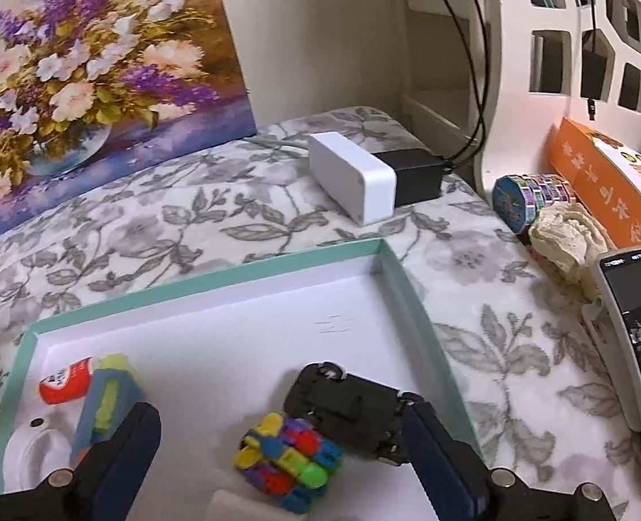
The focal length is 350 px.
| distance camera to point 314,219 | 311 millimeters |
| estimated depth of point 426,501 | 136 millimeters |
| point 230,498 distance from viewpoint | 123 millimeters |
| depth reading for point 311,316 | 228 millimeters |
